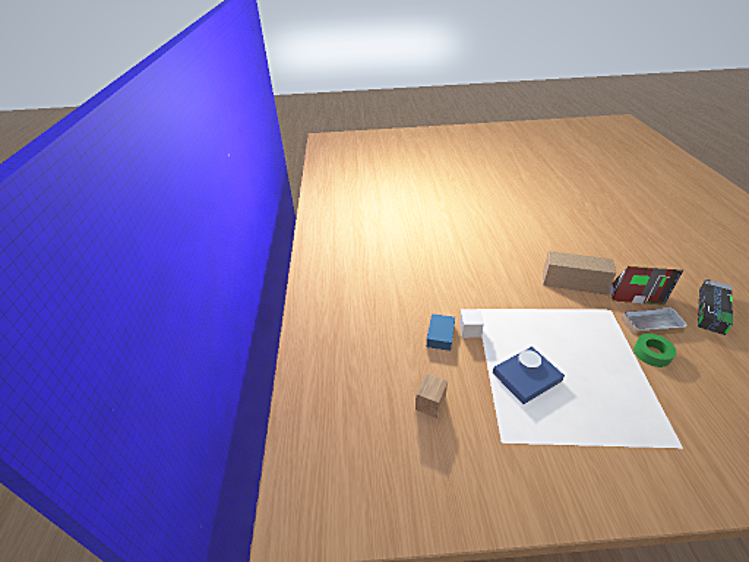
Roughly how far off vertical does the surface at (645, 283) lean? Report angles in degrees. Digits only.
0

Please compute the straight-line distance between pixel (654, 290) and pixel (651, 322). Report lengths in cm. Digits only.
6

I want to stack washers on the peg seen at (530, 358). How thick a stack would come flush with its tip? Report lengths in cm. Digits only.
1

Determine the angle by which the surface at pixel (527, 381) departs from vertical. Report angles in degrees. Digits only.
90

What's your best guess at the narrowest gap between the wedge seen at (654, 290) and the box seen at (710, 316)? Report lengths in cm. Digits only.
5

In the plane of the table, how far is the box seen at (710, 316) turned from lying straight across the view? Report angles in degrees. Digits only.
59

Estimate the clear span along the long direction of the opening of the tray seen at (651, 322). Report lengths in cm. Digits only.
9

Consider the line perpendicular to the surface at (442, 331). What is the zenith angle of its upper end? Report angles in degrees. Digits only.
0

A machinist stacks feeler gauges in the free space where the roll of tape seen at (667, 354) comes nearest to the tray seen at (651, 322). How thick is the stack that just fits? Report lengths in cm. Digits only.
1

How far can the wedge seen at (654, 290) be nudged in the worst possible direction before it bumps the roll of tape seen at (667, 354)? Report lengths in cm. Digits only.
10

